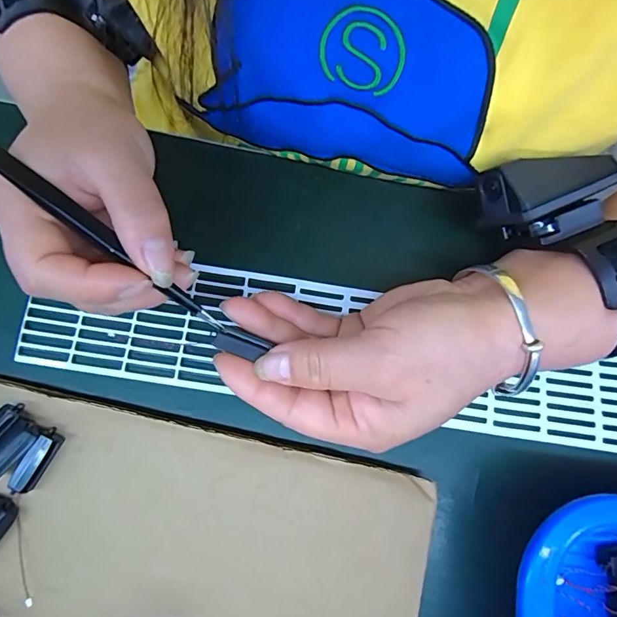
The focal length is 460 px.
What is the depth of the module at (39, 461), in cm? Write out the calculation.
Edge pixels: (55, 428), (13, 493)
Physical size: about 3.6 cm
Size in pixels = sqrt((55 - 13)^2 + (493 - 428)^2) = 77 px
Depth = focal length * physical size / size in pixels = 460 * 3.6 / 77 = 21.5 cm
